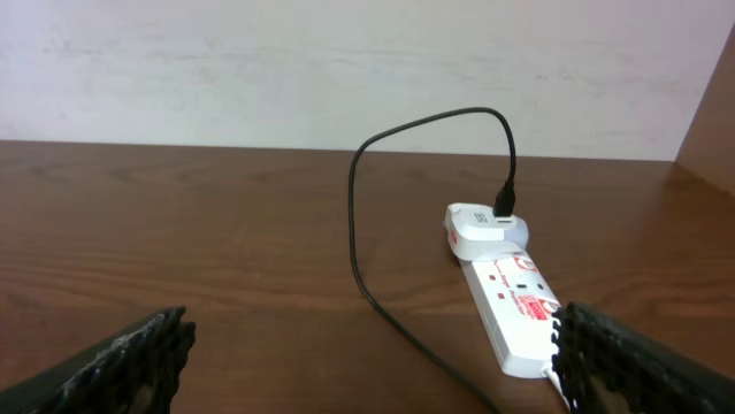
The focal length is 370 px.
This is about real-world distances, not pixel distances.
Euclidean distance point (x=177, y=221) to point (x=597, y=308) ... 18 inches.
point (x=503, y=84) vs point (x=177, y=221) nearer ... Point (x=177, y=221).
point (x=554, y=183) z-depth ... 22 inches.
